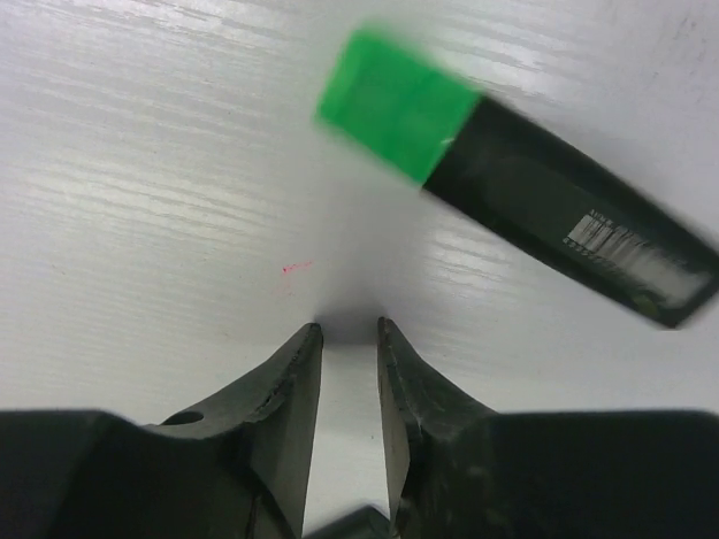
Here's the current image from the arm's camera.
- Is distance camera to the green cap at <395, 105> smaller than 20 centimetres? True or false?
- true
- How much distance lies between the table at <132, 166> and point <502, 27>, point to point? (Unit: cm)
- 10.4 centimetres
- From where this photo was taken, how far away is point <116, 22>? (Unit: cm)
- 11.2 centimetres
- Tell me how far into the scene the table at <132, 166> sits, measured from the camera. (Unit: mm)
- 128 millimetres
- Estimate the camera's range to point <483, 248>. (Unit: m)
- 0.134 metres
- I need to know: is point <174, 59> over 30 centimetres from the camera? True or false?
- false
